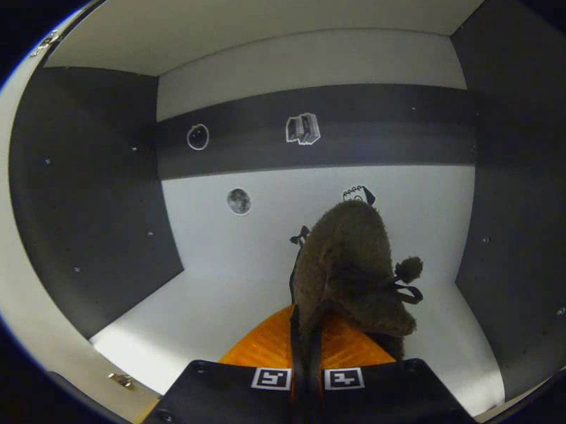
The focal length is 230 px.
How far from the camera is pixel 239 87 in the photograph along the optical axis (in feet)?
0.932

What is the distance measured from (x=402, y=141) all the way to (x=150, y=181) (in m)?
0.403

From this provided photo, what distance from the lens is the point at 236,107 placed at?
0.294 metres

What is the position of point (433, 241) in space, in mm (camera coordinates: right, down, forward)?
(210, 48, 265)

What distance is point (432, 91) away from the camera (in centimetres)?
20.6

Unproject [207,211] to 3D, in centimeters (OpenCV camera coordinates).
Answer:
(-12.5, -0.1, 36.0)

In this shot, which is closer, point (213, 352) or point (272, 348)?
point (272, 348)

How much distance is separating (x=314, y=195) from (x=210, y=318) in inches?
9.77

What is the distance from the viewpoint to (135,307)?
28.9 cm

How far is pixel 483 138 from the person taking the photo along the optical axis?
0.180m

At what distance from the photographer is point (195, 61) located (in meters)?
0.290

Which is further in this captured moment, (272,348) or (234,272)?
(234,272)

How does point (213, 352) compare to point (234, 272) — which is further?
point (234, 272)

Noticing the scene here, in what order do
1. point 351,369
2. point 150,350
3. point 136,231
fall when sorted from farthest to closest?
point 136,231
point 150,350
point 351,369

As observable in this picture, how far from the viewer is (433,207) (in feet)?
0.828

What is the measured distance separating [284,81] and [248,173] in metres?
0.157

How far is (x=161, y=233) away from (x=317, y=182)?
0.299m

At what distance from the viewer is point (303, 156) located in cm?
28.8

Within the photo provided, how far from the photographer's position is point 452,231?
25.1 centimetres

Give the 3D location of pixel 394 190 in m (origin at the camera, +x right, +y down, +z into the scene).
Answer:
(0.143, -0.031, 0.264)

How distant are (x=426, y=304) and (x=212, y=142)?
418mm

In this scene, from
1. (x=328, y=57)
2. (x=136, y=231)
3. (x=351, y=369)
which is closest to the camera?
(x=351, y=369)

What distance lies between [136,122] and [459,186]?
1.684 feet
